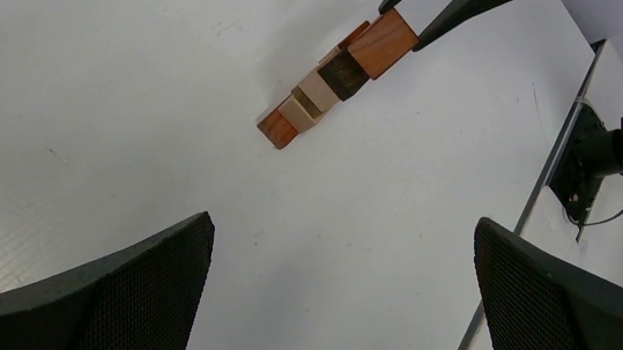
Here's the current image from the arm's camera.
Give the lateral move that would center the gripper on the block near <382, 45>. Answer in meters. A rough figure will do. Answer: From here, 0.02 m to the right.
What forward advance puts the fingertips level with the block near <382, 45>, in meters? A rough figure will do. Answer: Roughly 0.18 m.
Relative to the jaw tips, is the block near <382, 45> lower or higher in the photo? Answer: In the photo, the block near <382, 45> appears higher than the jaw tips.
